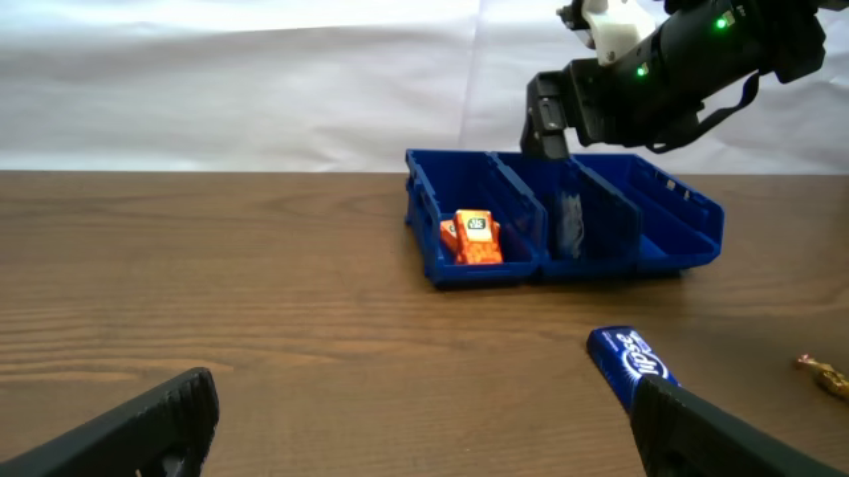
> Rotate the picture 90 degrees clockwise: which edge, top or bottom, is the blue tray @ (653, 223) now closer to?
bottom
> To keep a napkin apart from the blue tray @ (653, 223), which side of the photo, left or right, should it be placed on?
left
